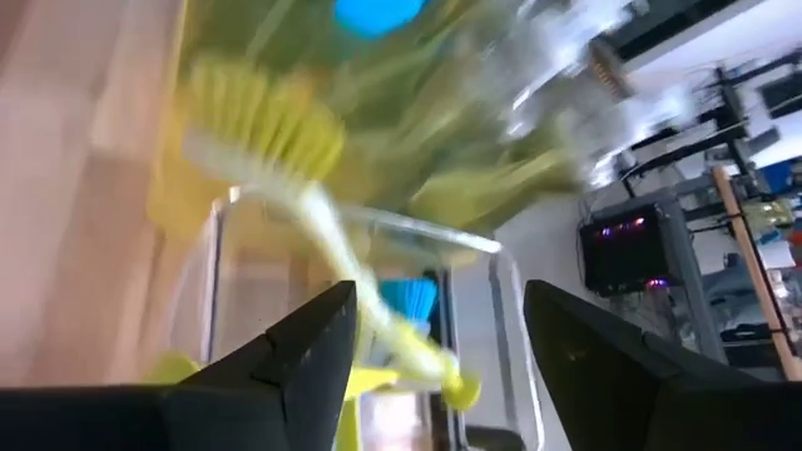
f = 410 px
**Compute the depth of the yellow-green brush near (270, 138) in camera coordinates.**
183 mm.

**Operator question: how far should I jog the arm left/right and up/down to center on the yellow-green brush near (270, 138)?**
Left by 73 mm, then up by 28 mm.

